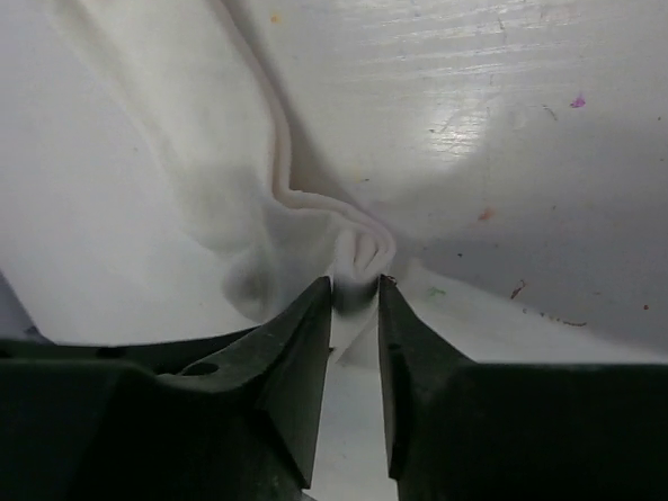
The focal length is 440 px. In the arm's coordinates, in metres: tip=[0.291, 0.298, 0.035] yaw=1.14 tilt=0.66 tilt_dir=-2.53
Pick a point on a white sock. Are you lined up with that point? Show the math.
White sock: at (153, 29)
Going straight down, the gripper lands at: (381, 265)
Gap right in the picture ≈ -0.099 m
Gap up in the picture ≈ 0.073 m
Picture right, in the arm's axes = (cos(yaw), sin(yaw)) = (cos(1.14), sin(1.14)) = (0.418, 0.909)
Picture up, in the arm's axes = (-sin(yaw), cos(yaw)) = (-0.909, 0.418)
Move = gap right · picture right + gap up · picture up = -0.099 · (0.418, 0.909) + 0.073 · (-0.909, 0.418) = (-0.108, -0.059) m
Goal = tip + move = (0.291, 0.298) + (-0.108, -0.059) = (0.183, 0.239) m
Length of the move = √((-0.108)² + (-0.059)²) = 0.123 m
Lined up (within 0.02 m)? 0.123 ≥ 0.02, so no
